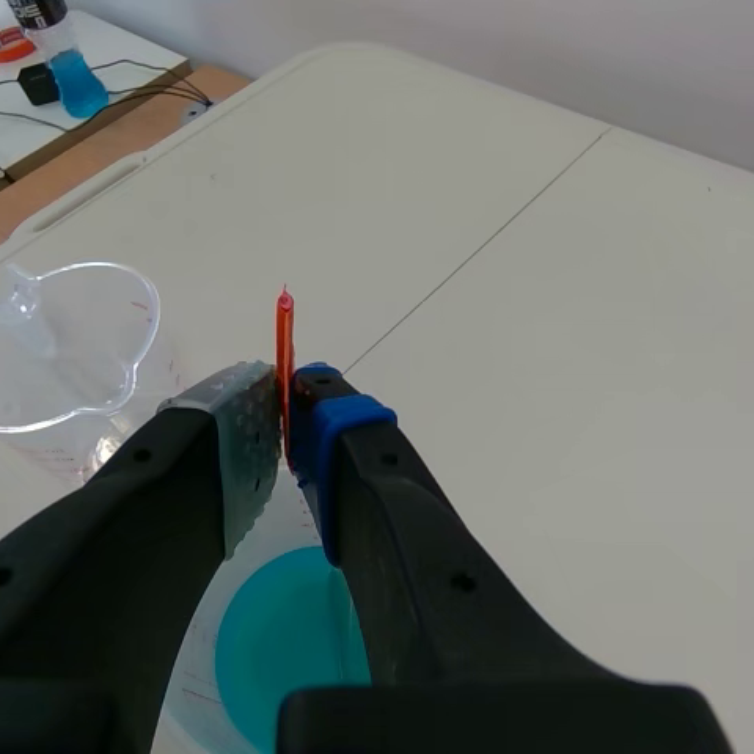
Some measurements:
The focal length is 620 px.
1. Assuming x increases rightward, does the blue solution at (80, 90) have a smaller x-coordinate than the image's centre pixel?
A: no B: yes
B
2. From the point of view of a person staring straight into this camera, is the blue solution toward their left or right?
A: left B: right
B
